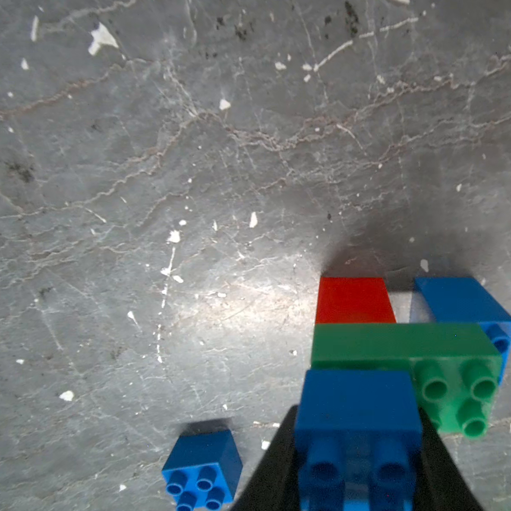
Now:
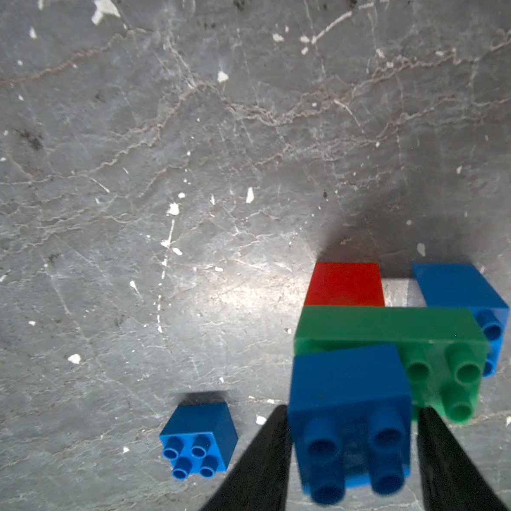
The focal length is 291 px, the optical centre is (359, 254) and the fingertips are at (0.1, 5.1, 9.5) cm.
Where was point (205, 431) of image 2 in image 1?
[210, 462]
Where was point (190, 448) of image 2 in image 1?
[195, 481]
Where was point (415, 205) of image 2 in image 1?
[417, 223]
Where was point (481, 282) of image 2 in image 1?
[483, 295]
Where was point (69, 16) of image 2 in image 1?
[64, 47]
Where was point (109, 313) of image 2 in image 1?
[105, 346]
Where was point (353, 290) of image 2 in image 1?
[362, 307]
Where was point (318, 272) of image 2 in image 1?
[325, 290]
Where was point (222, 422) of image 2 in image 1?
[227, 451]
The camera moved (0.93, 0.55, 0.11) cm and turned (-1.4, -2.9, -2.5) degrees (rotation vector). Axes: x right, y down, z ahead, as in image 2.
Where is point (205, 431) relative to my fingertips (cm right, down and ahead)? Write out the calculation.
In image 1: (210, 462)
Lens distortion: small
Without the rotation = (210, 462) rotated by (1.4, 2.9, 2.5) degrees = (222, 440)
Disparity in x = 222 - 205 = 17 px
Pixels from centre = 222 - 359 = -137 px
Depth = (focal length * move right - pixels from centre * move ahead) / disparity = (291 * 0.93 - (-137) * 0.11) / 17 = (270.63 - (-15.07)) / 17 = 285.7 / 17 = 16.8 cm
Right of the camera ~ -8.9 cm
Down from the camera ~ 9.5 cm
Offset = (right, down, depth) - fingertips = (-8.9, 9.5, 16.8) - (0.1, 5.1, 9.5) = (-9.0, 4.4, 7.3) cm
Would closing now pinch that exact spot? no
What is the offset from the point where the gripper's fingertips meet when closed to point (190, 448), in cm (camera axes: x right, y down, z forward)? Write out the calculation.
In image 1: (195, 481)
Lens distortion: small
Without the rotation = (195, 481) rotated by (1.4, 2.9, 2.5) degrees = (208, 457)
Disparity in x = 208 - 190 = 18 px
Pixels from centre = 208 - 359 = -151 px
Depth = (focal length * move right - pixels from centre * move ahead) / disparity = (291 * 0.93 - (-151) * 0.11) / 18 = (270.63 - (-16.61)) / 18 = 287.24 / 18 = 16.0 cm
Right of the camera ~ -9.3 cm
Down from the camera ~ 10.0 cm
Offset = (right, down, depth) - fingertips = (-9.3, 10.0, 16.0) - (0.1, 5.1, 9.5) = (-9.4, 4.9, 6.5) cm
Would closing now pinch that exact spot? no
